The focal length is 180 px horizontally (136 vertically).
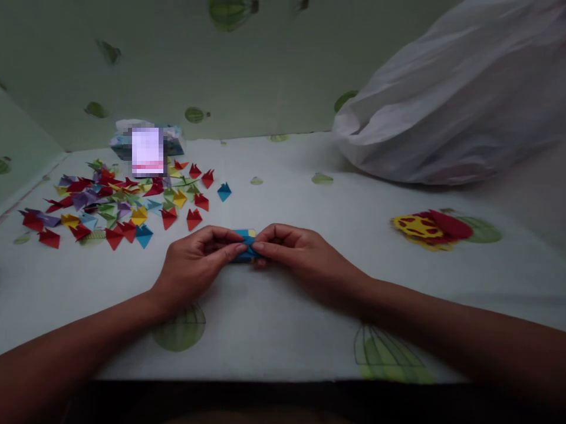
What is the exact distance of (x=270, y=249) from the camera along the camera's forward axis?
21.1cm

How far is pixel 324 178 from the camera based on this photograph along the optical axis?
1.442 ft

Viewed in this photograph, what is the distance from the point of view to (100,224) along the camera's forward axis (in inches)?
9.96

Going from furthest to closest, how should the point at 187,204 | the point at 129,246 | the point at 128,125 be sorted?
1. the point at 128,125
2. the point at 187,204
3. the point at 129,246

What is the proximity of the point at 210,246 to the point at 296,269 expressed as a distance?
4.13 inches

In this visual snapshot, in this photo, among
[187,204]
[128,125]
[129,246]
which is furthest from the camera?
[128,125]

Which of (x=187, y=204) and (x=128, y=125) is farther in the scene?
(x=128, y=125)

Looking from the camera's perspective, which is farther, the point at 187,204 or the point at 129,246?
the point at 187,204

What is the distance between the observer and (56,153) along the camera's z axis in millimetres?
365

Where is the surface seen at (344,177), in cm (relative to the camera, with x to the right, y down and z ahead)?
(12.0, -9.5, 45.1)

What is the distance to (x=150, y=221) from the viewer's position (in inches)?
10.98

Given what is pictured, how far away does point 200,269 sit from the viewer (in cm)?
16.8

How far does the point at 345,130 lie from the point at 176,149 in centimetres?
37.1

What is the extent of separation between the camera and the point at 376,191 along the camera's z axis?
1.399 ft

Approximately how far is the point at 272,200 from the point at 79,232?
360 millimetres

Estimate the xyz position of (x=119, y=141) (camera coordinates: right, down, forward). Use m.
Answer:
(-0.385, -0.232, 0.354)

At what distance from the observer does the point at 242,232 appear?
288 mm

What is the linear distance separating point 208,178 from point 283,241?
0.246 meters

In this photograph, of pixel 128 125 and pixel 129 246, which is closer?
pixel 129 246

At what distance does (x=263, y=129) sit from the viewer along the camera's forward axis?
1.863 feet

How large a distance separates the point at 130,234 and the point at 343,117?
441mm

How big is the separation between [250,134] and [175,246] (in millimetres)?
522

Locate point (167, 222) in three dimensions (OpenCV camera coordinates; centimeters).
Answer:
(-20.0, 2.4, 28.5)
